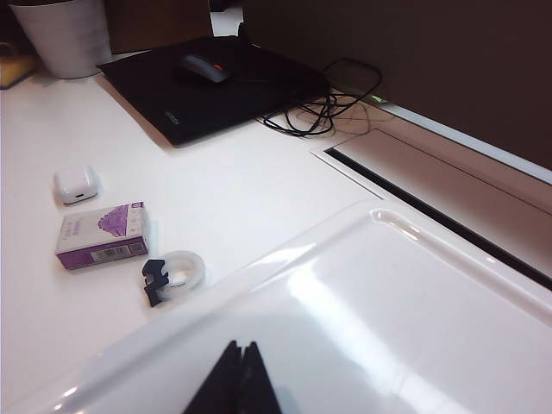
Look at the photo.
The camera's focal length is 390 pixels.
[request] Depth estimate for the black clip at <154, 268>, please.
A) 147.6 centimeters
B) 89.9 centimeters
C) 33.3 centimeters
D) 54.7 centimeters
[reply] C
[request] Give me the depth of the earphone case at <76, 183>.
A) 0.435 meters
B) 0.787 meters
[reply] A
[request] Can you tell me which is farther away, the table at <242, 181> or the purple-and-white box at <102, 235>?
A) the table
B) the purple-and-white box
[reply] A
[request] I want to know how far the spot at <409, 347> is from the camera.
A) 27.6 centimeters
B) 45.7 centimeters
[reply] A
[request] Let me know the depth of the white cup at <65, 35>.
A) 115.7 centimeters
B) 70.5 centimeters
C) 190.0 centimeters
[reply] B
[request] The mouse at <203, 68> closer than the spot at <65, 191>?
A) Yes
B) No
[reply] B
